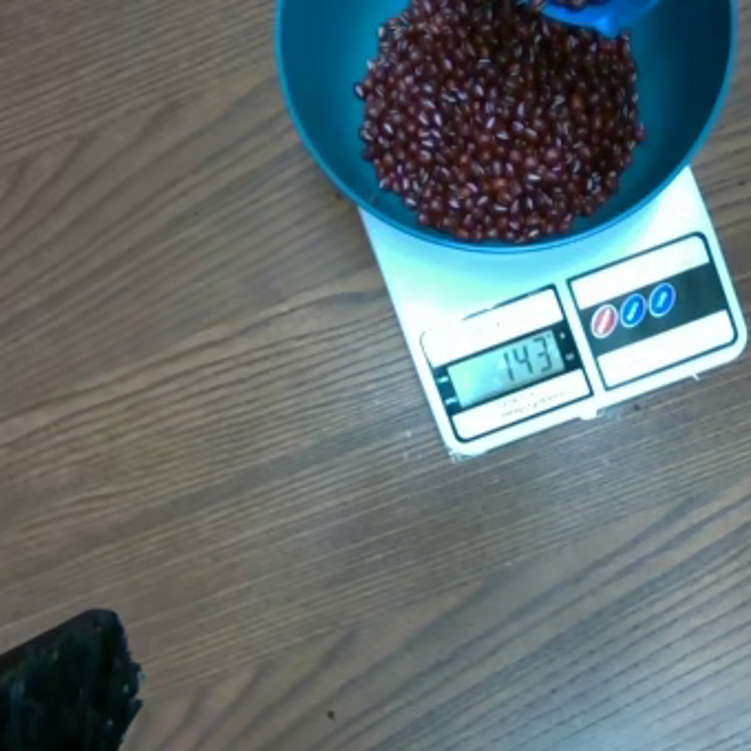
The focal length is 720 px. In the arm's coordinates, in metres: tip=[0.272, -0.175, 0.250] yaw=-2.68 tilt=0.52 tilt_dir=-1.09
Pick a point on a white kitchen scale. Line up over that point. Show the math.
White kitchen scale: at (646, 310)
Spot straight below the gripper: (486, 504)
Error right in the image ≈ 0.075 m
Error up in the image ≈ 0.092 m
Image right, in the arm's axes = (cos(yaw), sin(yaw)) = (cos(-2.68), sin(-2.68)) = (-0.895, -0.445)
Image up, in the arm's axes = (-sin(yaw), cos(yaw)) = (0.445, -0.895)
Move = error right × image right + error up × image up = 0.075 × (-0.895, -0.445) + 0.092 × (0.445, -0.895) = (-0.026, -0.116) m
New position = tip + move = (0.272, -0.175) + (-0.026, -0.116) = (0.246, -0.291) m
Length of the move = √((-0.026)² + (-0.116)²) = 0.119 m
Lined up to begin with (within 0.02 m)? 0.119 ≥ 0.02, so no
